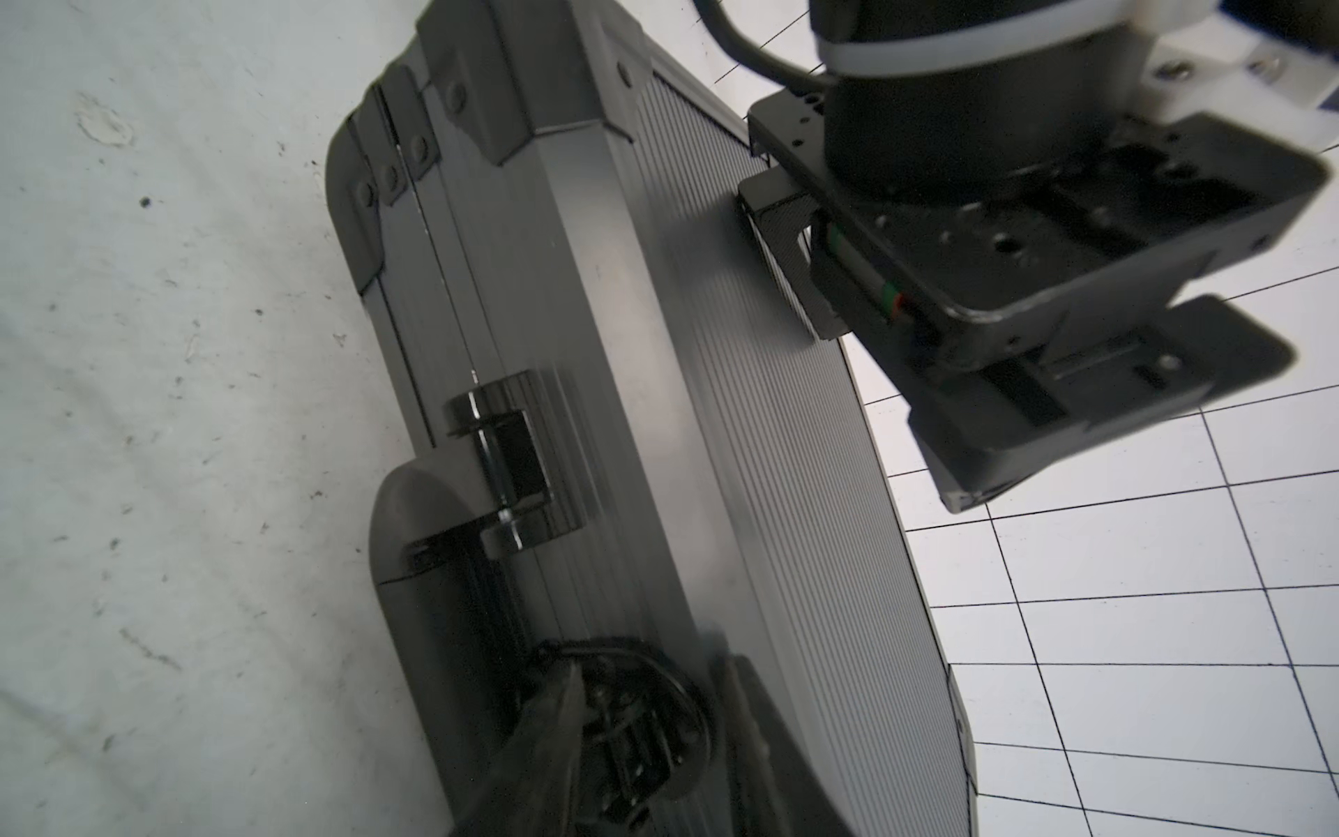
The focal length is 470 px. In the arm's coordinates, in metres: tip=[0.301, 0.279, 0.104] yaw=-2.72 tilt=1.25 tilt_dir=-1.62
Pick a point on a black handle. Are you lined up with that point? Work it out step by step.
Black handle: at (434, 616)
Going straight down, the gripper lands at: (680, 689)
Gap right in the image ≈ -0.024 m
Gap up in the image ≈ 0.014 m
Image right, in the arm's axes = (cos(yaw), sin(yaw)) = (cos(-2.72), sin(-2.72)) = (-0.912, -0.409)
Image up, in the arm's axes = (-sin(yaw), cos(yaw)) = (0.409, -0.912)
Move = gap right * image right + gap up * image up = -0.024 * (-0.912, -0.409) + 0.014 * (0.409, -0.912) = (0.028, -0.003) m
New position = tip + move = (0.301, 0.279) + (0.028, -0.003) = (0.329, 0.276) m
Length of the move = sqrt(0.028^2 + (-0.003)^2) = 0.028 m
Lined up (within 0.02 m)? 0.028 >= 0.02, so no
